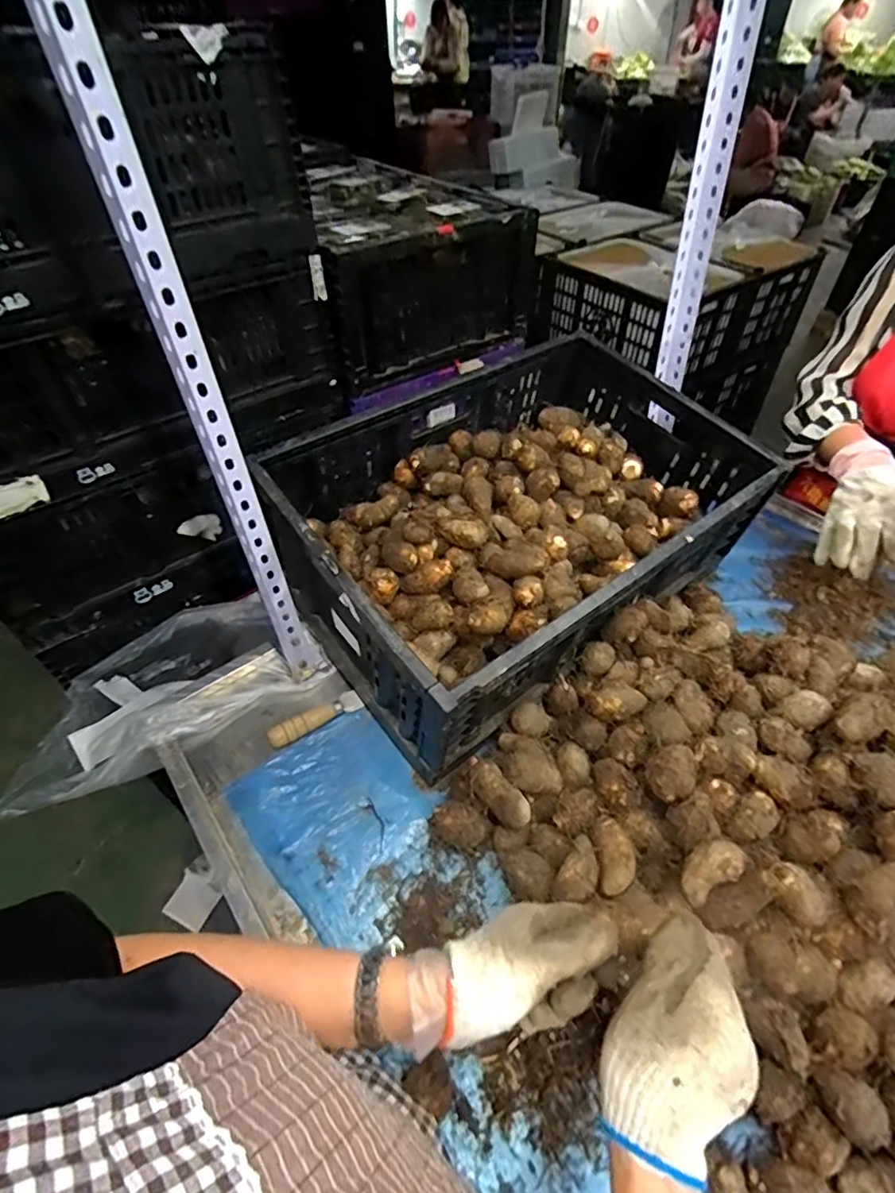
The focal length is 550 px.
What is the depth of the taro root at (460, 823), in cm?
62.0
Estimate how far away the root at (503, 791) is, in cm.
60.7
